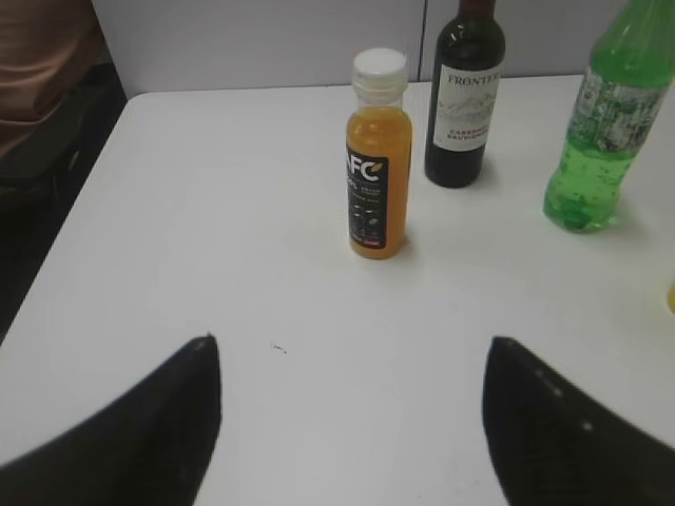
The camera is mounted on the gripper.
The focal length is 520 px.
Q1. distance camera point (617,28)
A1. About 376 mm.

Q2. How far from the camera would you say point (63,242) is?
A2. About 493 mm.

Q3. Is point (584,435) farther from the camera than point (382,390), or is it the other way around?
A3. Point (382,390).

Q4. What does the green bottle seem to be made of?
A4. Clear green plastic

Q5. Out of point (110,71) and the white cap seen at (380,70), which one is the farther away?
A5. Point (110,71).

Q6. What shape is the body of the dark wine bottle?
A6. The body of the wine bottle is a tall, upright cylinder.

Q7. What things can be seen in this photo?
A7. There is an orange drink bottle with a white cap, a dark wine bottle, a green bottle, part of something yellow at the right edge, a white table, and two dark gripper fingers.

